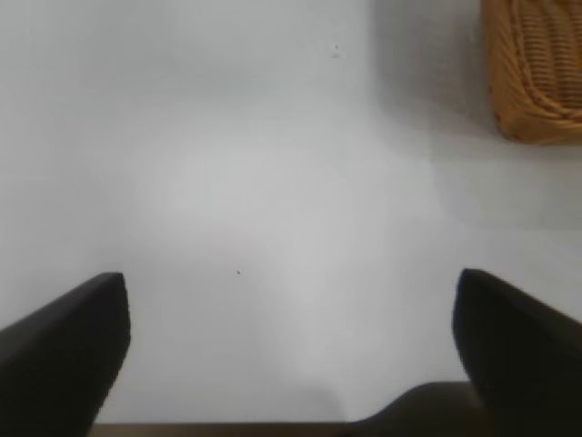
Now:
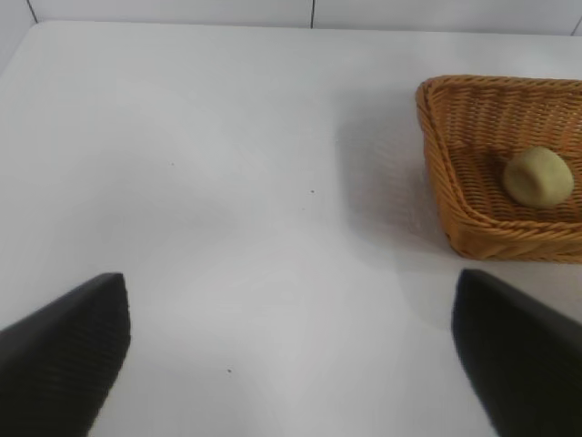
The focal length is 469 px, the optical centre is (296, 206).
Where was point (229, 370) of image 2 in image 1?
[238, 268]
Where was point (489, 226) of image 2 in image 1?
[559, 117]
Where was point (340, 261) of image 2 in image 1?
[366, 145]
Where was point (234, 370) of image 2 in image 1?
[243, 267]
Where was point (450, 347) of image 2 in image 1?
[483, 247]
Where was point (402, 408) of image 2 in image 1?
[423, 311]
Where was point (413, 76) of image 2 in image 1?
out of view
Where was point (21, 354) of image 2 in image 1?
on the gripper
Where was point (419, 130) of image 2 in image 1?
out of view
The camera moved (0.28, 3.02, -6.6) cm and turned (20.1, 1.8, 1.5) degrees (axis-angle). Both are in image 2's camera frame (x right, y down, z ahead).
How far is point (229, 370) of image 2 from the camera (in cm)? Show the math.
Same point in image 1: (238, 268)
Lens distortion: small
Corrected for the turn = (238, 268) rotated by (-20.1, -1.8, -1.5) degrees = (219, 454)
Disparity in y = 454 - 370 = 84 px
Pixels from centre = 454 - 206 = 248 px
Depth = (focal length × move down - pixels from centre × move ahead) / disparity = (469 × 3.02 - 248 × (-6.6)) / 84 = (1416.38 - (-1636.8)) / 84 = 3053.18 / 84 = 36.3 cm
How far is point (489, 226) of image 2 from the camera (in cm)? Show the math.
Same point in image 1: (559, 117)
Lens distortion: small
Corrected for the turn = (559, 117) rotated by (-20.1, -1.8, -1.5) degrees = (538, 277)
Disparity in y = 277 - 226 = 51 px
Pixels from centre = 277 - 206 = 71 px
Depth = (focal length × move down - pixels from centre × move ahead) / disparity = (469 × 3.02 - 71 × (-6.6)) / 51 = (1416.38 - (-468.6)) / 51 = 1884.98 / 51 = 37.0 cm
